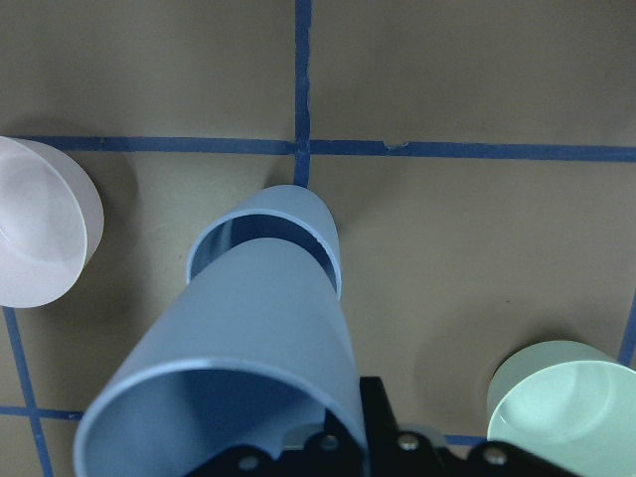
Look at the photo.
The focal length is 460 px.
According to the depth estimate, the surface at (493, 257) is 32.3 centimetres from the camera.
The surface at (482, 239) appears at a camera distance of 31.9 centimetres.
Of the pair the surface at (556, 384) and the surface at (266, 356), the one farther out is the surface at (556, 384).
